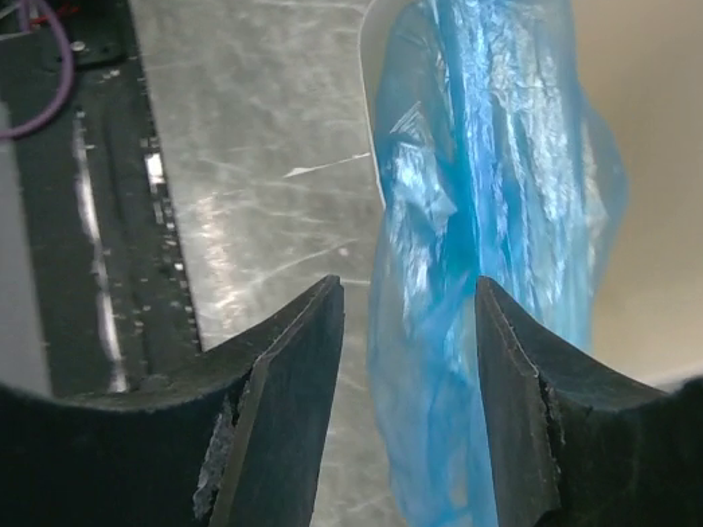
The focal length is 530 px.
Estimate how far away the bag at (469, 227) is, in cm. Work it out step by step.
Physical size ≈ 9.9 cm
Edges: (382, 227), (616, 227)
Apparent size = 616 − 382 = 234 px
Distance from the camera = focal length × physical size ÷ apparent size = 530 × 9.9 ÷ 234 = 22.4 cm
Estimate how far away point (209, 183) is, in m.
0.48
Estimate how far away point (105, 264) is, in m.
0.45
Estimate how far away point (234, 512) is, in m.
0.07
